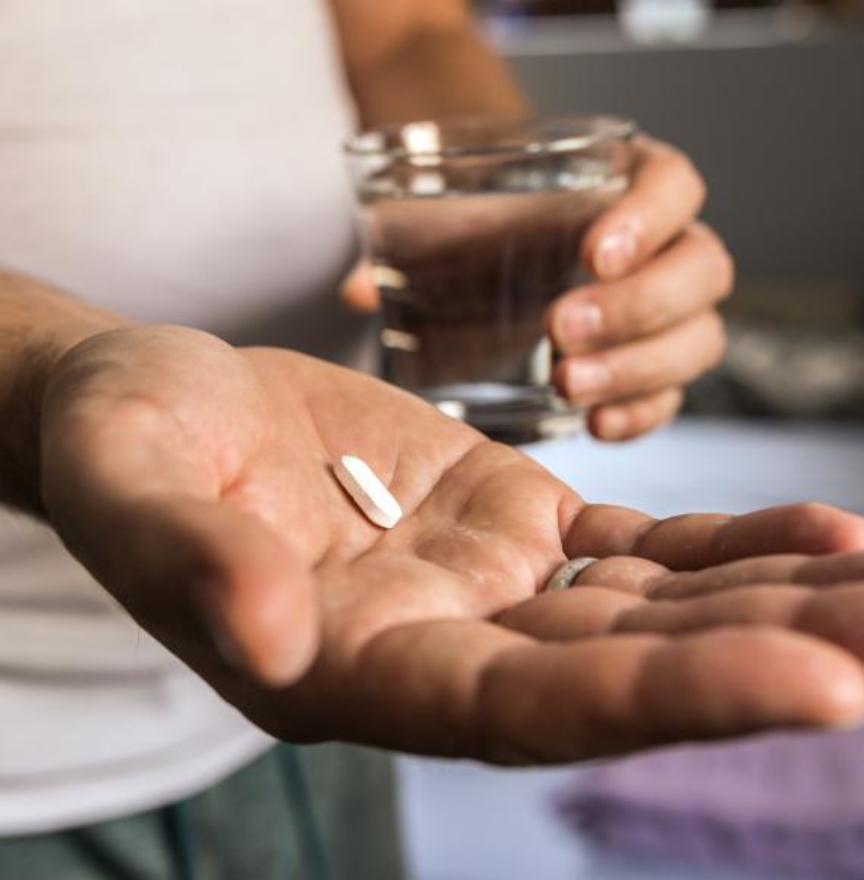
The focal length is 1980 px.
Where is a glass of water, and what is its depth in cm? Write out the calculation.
Pixel: (482, 254)
Endpoints: (467, 421), (494, 120)
Span in the image = sqrt((494 - 467)**2 + (421 - 120)**2) = 302 px
Actual span ~ 8.0 cm
Depth = focal length * actual span / span in the image = 1980 * 8.0 / 302 = 52.5 cm
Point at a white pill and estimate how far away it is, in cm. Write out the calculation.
Pixel: (367, 490)
Endpoints: (340, 458), (394, 524)
Span in the image = sqrt((394 - 340)**2 + (524 - 458)**2) = 85 px
Actual span ~ 1.8 cm
Depth = focal length * actual span / span in the image = 1980 * 1.8 / 85 = 41.9 cm
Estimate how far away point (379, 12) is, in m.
0.70
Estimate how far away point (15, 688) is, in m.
0.51
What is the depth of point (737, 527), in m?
0.38
